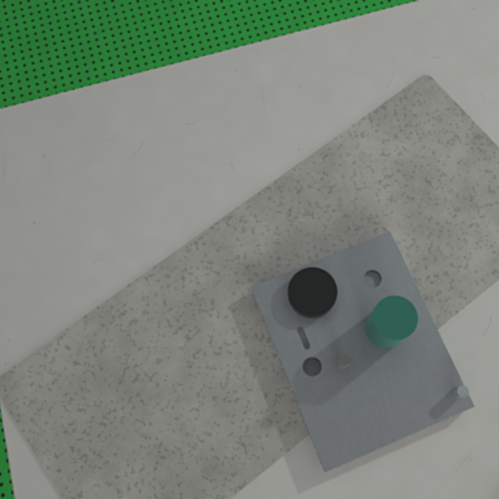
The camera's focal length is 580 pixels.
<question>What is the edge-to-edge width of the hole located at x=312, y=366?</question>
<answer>20 mm</answer>
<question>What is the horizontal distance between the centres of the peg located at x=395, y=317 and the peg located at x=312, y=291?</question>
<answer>84 mm</answer>
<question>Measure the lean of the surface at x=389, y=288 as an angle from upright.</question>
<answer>90 degrees</answer>
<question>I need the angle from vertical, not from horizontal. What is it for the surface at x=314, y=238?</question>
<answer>90 degrees</answer>
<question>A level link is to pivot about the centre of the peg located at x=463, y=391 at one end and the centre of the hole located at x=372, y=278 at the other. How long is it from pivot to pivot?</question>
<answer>143 mm</answer>
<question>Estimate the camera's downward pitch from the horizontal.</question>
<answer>73 degrees</answer>
